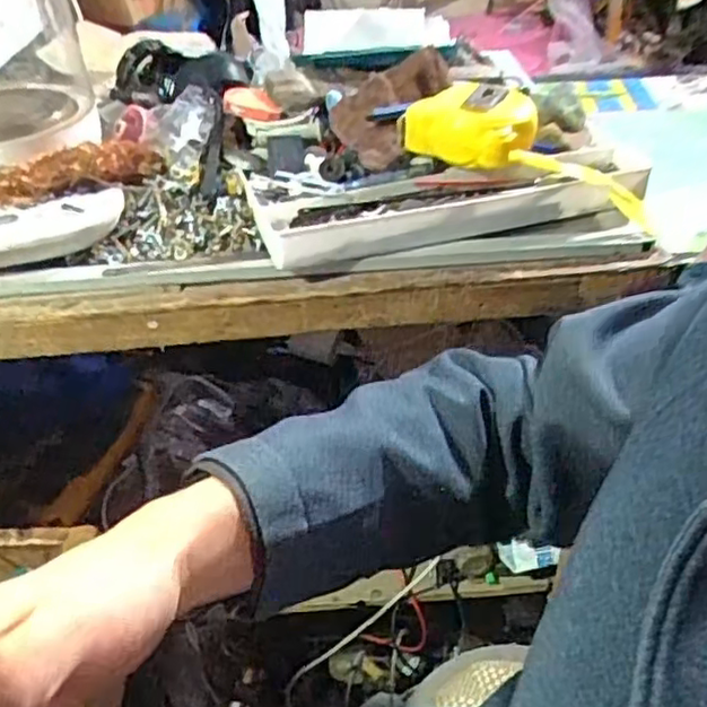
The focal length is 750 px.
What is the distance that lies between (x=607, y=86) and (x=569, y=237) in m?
1.732

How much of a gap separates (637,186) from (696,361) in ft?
0.865

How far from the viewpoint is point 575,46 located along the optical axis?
214.5 centimetres

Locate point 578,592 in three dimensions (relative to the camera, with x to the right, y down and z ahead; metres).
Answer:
(0.084, 0.089, 0.278)

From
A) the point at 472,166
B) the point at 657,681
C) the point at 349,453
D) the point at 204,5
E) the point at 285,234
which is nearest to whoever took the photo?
the point at 657,681

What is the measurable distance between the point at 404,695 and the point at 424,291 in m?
0.590

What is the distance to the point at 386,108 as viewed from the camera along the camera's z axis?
0.544 metres

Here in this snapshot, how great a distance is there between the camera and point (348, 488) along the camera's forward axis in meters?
0.350

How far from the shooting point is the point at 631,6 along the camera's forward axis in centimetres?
211.0

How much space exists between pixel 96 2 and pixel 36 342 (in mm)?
1502

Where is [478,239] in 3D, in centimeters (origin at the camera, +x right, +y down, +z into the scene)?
(8.2, -7.5, 49.6)

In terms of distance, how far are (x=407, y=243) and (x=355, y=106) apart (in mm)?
130

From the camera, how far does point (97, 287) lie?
19.29 inches

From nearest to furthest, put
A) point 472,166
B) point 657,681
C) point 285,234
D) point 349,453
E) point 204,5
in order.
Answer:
point 657,681 → point 349,453 → point 285,234 → point 472,166 → point 204,5

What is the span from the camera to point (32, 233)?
492mm

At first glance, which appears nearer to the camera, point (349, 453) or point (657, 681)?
point (657, 681)

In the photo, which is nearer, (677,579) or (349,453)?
(677,579)

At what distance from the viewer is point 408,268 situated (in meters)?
0.491

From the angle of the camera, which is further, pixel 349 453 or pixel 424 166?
pixel 424 166

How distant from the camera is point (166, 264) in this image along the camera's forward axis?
496mm

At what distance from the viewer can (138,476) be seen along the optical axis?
85.0 cm

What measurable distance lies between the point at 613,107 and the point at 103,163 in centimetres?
171.6

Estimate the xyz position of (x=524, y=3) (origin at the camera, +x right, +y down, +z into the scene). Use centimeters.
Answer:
(58.6, -119.7, 256.9)
